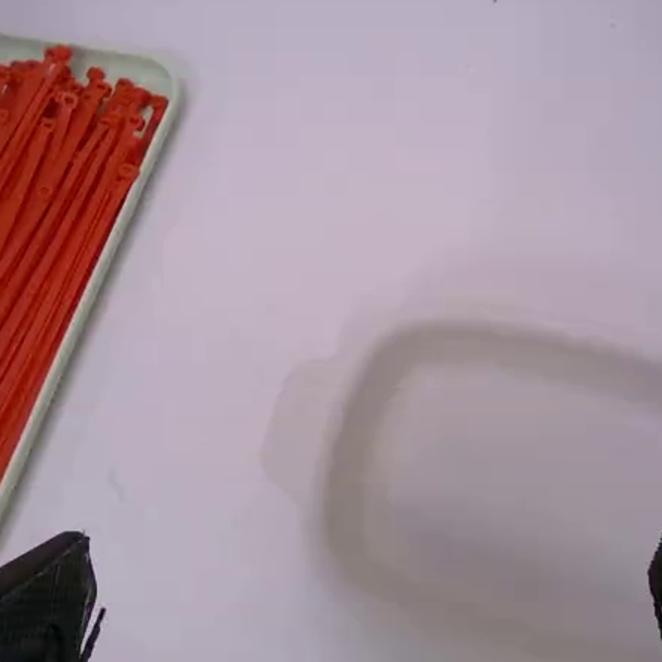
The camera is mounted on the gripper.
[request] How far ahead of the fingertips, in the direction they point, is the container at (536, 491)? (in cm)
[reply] 14.6
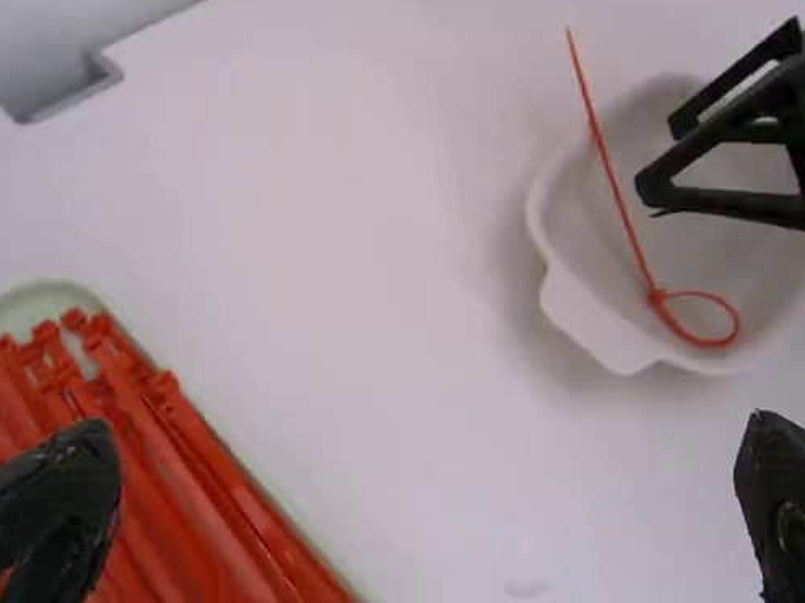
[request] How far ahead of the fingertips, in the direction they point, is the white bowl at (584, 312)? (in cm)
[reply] 17.4
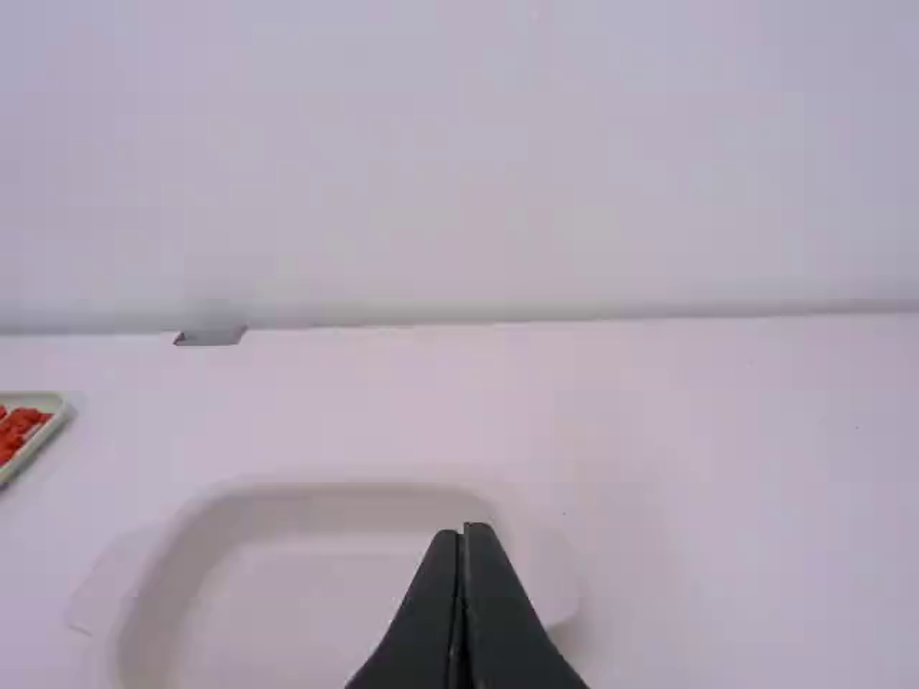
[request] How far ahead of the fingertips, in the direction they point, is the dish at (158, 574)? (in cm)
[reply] 13.3
